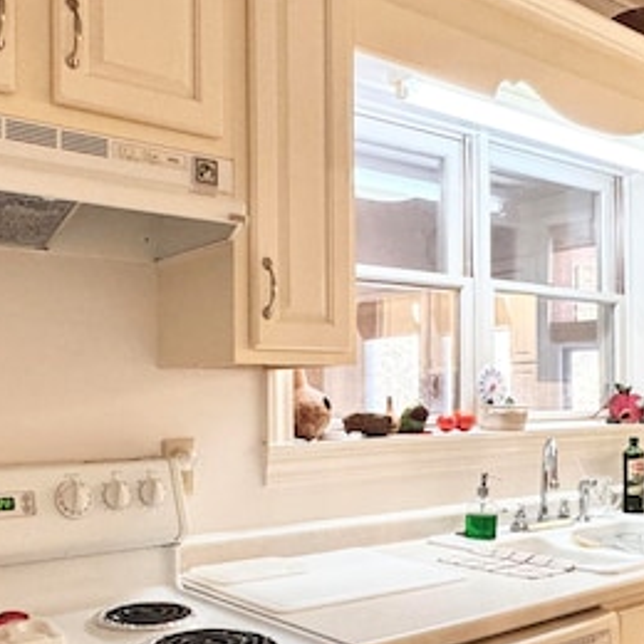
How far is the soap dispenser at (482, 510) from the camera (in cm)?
236.5
